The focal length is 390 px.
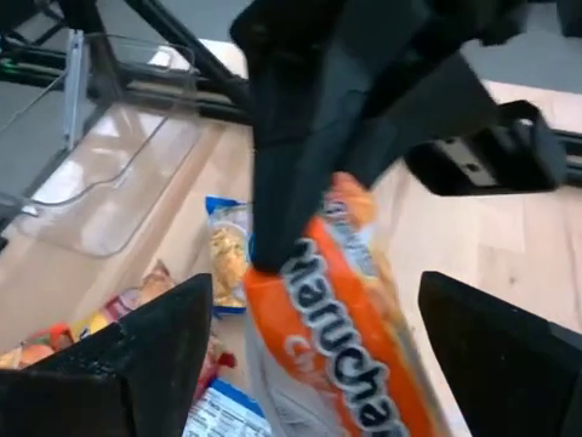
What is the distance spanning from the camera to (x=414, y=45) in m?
0.12

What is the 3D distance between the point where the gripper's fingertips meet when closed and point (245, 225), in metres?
0.29

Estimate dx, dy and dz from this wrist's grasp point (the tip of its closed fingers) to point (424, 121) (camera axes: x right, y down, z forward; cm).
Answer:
(3.4, -4.8, 1.0)

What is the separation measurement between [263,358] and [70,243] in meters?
0.39

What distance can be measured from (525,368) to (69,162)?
1.814 feet

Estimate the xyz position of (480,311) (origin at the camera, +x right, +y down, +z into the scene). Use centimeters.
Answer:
(3.8, 1.9, 8.0)

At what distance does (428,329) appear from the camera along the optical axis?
0.10 metres

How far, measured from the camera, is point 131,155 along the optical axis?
1.660ft

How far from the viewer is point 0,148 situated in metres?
0.51

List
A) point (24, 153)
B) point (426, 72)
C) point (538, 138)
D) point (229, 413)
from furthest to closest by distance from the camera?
point (24, 153) → point (229, 413) → point (538, 138) → point (426, 72)

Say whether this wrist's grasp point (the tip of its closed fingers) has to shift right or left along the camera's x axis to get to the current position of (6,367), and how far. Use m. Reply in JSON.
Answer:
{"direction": "left", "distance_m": 0.240}

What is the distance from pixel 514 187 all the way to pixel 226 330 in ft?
0.91

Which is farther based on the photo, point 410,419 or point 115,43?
point 115,43

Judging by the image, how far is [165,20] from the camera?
444mm

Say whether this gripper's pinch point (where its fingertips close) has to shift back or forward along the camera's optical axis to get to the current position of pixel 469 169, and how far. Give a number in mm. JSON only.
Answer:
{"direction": "forward", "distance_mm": 59}

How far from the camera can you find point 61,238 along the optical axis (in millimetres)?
417

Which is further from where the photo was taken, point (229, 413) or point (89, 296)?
point (89, 296)

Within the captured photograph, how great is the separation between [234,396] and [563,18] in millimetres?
2843

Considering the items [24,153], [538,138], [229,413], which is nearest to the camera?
[538,138]

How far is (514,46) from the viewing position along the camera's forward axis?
2.16 metres

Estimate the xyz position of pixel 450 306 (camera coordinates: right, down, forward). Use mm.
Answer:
(36, 20, 90)

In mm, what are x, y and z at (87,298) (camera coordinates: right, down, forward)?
(-203, 80, 383)

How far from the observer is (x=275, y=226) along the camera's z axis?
0.324 ft

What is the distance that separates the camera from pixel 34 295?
385mm

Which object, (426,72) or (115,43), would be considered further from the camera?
(115,43)
